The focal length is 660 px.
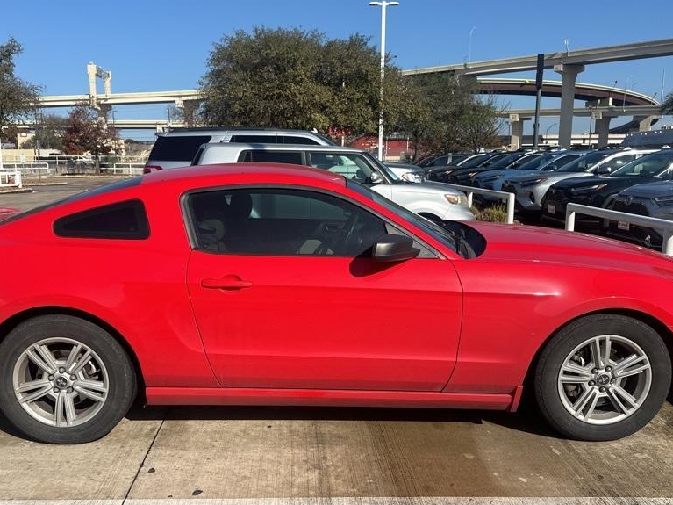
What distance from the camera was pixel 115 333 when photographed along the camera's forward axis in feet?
12.3

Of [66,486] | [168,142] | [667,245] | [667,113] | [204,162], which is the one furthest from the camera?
[667,113]

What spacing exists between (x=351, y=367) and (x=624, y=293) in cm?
159

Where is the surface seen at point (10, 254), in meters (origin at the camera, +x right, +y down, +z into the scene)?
(-1.88, 0.01, 3.69)

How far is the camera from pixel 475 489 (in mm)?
3476

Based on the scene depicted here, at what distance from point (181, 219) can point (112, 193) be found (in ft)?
1.60

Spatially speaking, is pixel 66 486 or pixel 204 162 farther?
pixel 204 162

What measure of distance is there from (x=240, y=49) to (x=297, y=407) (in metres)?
23.9

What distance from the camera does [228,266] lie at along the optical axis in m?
3.70

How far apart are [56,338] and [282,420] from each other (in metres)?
1.50

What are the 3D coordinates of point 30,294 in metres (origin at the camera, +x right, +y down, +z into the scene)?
(-1.73, 0.24, 3.61)

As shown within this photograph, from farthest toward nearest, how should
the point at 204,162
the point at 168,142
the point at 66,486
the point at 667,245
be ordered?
the point at 168,142 → the point at 204,162 → the point at 667,245 → the point at 66,486

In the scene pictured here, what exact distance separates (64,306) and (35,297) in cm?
17

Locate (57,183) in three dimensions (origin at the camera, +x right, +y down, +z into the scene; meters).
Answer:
(-16.10, -4.00, 37.11)

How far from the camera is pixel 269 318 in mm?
3683

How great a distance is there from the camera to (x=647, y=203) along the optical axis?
387 inches

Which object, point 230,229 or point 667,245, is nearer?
point 230,229

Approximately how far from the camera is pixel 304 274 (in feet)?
12.1

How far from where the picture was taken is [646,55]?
212 feet

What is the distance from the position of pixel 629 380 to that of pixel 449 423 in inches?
43.2

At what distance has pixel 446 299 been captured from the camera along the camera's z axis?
3.72 metres

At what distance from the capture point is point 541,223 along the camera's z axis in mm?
14752

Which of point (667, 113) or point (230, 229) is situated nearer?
point (230, 229)
